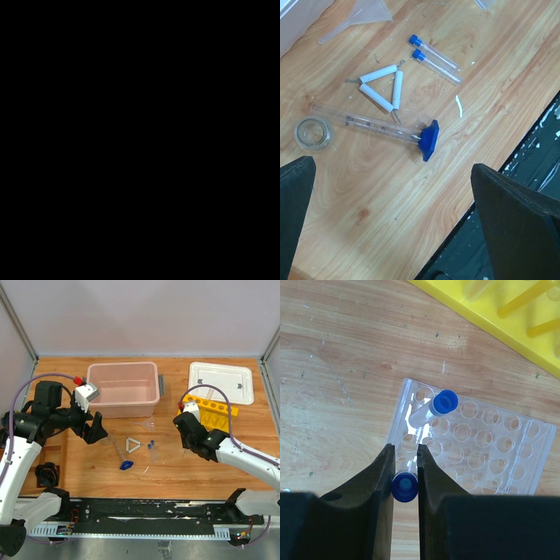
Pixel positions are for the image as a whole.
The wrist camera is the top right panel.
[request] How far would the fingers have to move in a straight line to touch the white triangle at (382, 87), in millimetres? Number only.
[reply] 254
